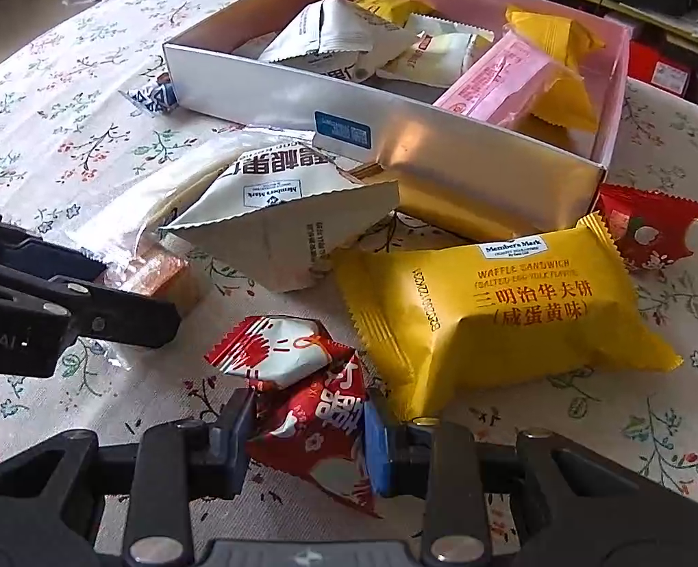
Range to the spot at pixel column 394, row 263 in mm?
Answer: 171 millimetres
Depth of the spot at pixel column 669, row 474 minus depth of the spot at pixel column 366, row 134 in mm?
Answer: -86 millimetres
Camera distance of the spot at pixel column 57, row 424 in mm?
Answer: 170 millimetres
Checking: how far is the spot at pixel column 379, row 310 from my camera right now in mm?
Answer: 171 millimetres
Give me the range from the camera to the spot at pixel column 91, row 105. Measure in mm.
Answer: 323 millimetres
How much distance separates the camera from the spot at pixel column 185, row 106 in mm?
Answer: 301 millimetres
